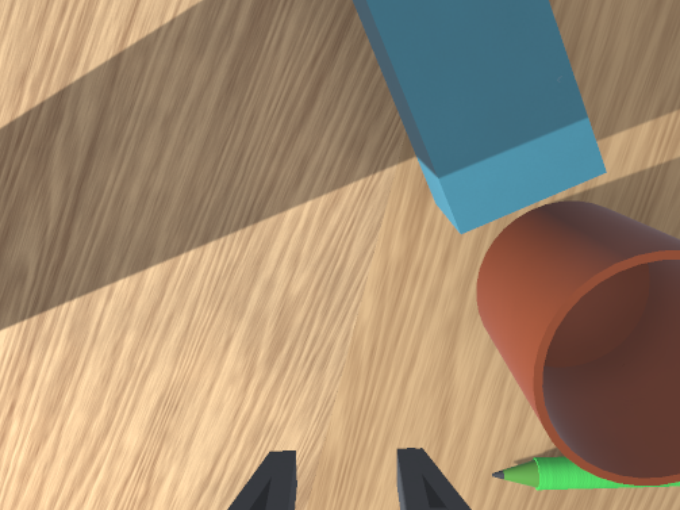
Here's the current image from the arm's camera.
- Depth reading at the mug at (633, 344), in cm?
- Roughly 30.4 cm.
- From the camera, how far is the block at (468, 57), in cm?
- Roughly 22.1 cm.
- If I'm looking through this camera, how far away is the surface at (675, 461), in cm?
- Roughly 22.8 cm.
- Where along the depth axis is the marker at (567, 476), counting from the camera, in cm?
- Roughly 31.7 cm.
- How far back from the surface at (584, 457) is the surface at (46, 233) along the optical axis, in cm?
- Roughly 8.4 cm.
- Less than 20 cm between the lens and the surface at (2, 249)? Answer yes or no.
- No.
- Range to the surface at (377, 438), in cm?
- Roughly 33.0 cm.
